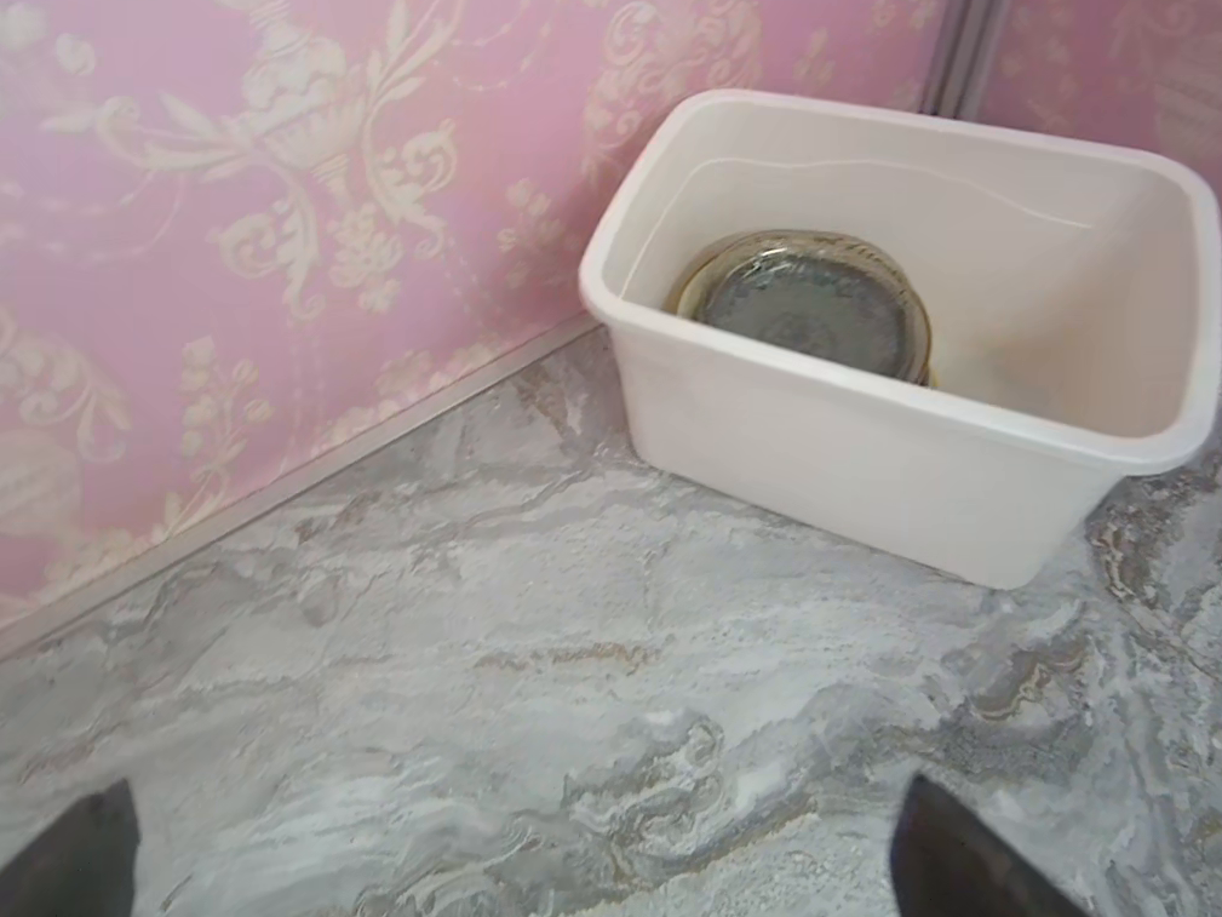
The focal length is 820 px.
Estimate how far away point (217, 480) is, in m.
0.66
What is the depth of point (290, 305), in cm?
59.4
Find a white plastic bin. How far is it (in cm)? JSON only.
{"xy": [1057, 242], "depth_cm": 54.9}
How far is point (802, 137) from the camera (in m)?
0.59
